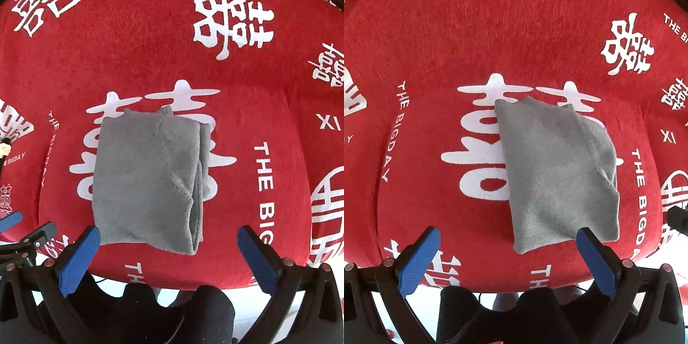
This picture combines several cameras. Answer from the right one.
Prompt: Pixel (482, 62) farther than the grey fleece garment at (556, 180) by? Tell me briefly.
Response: Pixel (482, 62) sits deeper in the scene than the grey fleece garment at (556, 180), by 2.7in.

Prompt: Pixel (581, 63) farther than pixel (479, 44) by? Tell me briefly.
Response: Pixel (581, 63) sits deeper in the scene than pixel (479, 44), by 2.3in.

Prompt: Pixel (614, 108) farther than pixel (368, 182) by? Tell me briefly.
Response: Pixel (614, 108) sits deeper in the scene than pixel (368, 182), by 5.3in.

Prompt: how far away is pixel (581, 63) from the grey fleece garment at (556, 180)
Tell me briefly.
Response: Measured point to point, the grey fleece garment at (556, 180) and pixel (581, 63) are 12.9in apart.

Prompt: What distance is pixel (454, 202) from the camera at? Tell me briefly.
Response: Pixel (454, 202) appears at a camera distance of 11.6in.

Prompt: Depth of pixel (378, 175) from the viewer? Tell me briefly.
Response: From the viewpoint of this photo, pixel (378, 175) is 11.9in away.

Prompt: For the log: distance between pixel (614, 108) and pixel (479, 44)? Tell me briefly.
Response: Going straight from pixel (614, 108) to pixel (479, 44) covers 16.8in.

